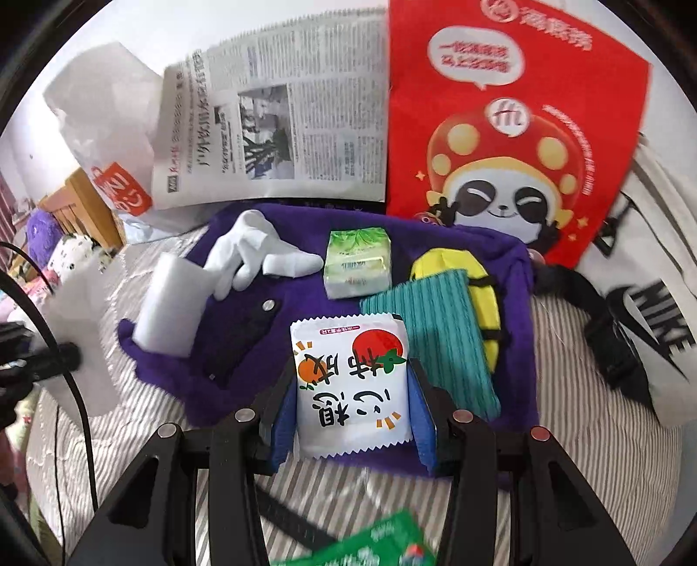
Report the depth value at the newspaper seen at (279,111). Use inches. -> 8.2
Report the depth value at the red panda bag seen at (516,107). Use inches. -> 5.6
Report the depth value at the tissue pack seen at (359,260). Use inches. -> 9.1
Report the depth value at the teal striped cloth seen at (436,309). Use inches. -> 7.0
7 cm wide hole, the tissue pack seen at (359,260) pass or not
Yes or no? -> Yes
